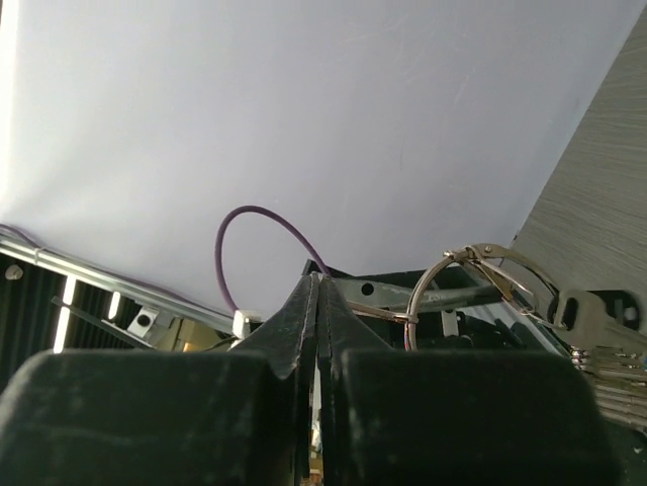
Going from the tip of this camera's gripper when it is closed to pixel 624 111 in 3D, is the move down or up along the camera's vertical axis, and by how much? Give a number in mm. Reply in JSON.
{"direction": "up", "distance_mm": 187}

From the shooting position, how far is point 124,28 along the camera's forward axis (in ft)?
2.152

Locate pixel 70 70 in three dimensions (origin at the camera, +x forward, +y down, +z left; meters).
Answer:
(0.682, -0.300, 0.444)

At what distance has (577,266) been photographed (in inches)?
19.26

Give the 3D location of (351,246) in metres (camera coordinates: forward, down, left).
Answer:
(0.759, 0.007, -0.050)

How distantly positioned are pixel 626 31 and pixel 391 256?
490 millimetres

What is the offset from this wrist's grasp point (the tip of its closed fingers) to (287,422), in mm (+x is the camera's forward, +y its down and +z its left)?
(-96, 7, 2)

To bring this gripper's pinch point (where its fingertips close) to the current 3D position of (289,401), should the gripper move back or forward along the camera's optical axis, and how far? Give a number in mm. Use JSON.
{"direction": "back", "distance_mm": 100}

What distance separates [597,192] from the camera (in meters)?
0.501

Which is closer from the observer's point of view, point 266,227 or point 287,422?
point 287,422

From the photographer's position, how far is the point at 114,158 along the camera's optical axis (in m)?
0.727

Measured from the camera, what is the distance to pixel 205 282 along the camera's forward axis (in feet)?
2.619

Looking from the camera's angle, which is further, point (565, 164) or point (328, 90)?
point (328, 90)

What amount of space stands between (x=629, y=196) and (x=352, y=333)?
1.638 ft

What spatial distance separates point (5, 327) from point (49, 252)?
2513 millimetres

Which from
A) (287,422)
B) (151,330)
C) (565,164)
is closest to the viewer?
(287,422)

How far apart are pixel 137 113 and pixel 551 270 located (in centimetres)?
71.4

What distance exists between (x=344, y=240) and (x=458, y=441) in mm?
726

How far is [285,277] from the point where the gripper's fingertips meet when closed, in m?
0.644

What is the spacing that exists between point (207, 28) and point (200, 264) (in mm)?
423

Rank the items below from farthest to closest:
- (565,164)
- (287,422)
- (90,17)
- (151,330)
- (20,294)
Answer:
(20,294), (151,330), (90,17), (565,164), (287,422)

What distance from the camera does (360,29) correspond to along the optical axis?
637 mm

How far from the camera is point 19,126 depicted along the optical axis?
718 mm

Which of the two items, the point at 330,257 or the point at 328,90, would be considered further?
the point at 330,257

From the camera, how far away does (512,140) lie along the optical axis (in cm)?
67.8

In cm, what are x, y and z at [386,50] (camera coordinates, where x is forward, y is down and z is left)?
(64.4, -31.5, -10.1)

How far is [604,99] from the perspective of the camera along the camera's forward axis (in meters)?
0.559
